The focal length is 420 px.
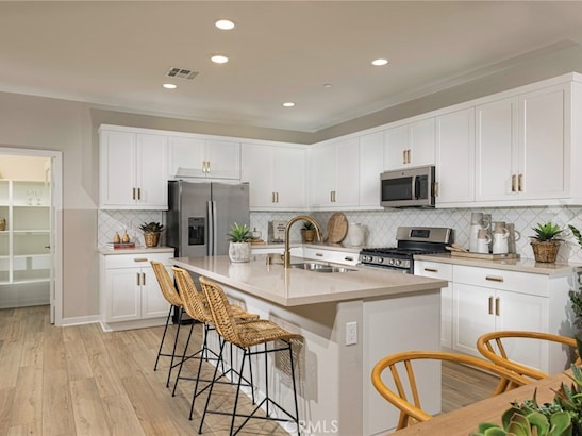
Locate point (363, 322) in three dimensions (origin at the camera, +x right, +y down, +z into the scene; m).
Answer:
(0.39, 0.57, 2.26)

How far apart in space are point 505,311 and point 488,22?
2.18 metres

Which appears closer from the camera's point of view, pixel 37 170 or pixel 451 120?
pixel 451 120

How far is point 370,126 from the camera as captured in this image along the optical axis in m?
5.53

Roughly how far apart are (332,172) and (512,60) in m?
2.59

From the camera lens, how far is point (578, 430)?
0.70 metres

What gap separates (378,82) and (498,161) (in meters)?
1.52

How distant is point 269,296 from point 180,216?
314 centimetres

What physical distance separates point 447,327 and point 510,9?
101 inches

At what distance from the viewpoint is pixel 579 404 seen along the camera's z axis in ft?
2.36

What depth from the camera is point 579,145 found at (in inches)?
126

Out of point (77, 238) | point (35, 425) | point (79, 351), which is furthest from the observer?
point (77, 238)

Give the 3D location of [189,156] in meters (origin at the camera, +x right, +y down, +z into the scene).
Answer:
(-1.30, -0.79, 5.38)

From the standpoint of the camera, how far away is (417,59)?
3.77 meters

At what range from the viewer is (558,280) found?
3.05 meters

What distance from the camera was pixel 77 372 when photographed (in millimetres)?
3450

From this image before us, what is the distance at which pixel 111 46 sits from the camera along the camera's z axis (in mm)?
3449

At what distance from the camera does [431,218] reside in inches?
182

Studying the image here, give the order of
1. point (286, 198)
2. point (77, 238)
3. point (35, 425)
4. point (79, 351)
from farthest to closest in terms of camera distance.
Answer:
1. point (286, 198)
2. point (77, 238)
3. point (79, 351)
4. point (35, 425)

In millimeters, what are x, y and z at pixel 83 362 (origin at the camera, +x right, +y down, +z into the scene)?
(-1845, 1282, 3704)

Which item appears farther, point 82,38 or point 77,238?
point 77,238

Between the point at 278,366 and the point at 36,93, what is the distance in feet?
13.8

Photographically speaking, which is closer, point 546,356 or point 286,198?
point 546,356
